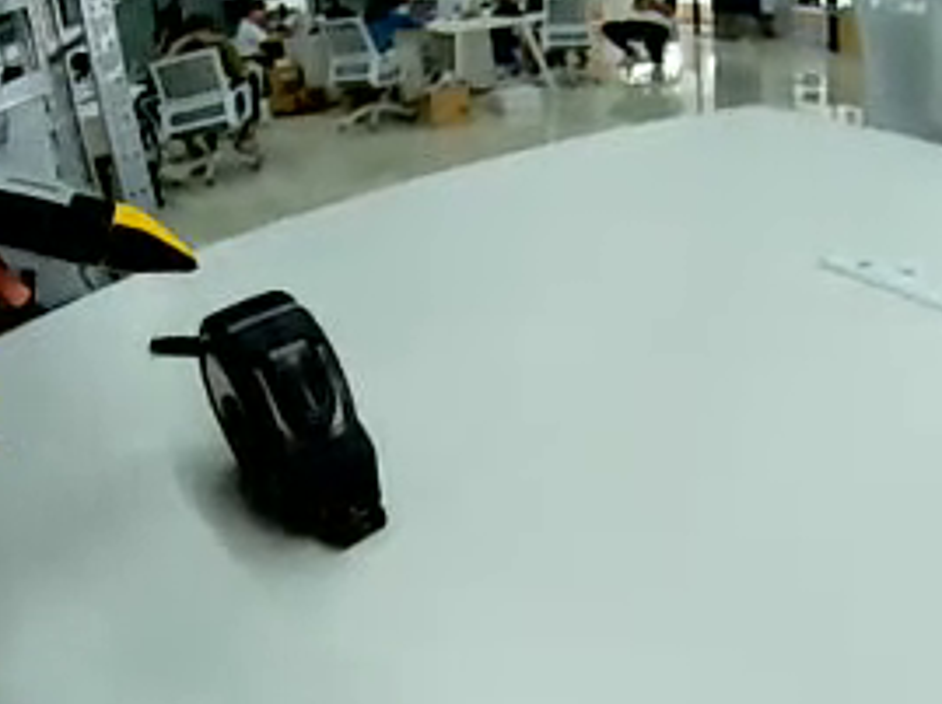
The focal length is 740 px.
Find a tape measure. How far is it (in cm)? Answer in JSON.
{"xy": [288, 415], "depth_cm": 27.6}
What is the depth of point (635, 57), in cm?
469.2
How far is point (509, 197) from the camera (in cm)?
66.6
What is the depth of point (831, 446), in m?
0.311
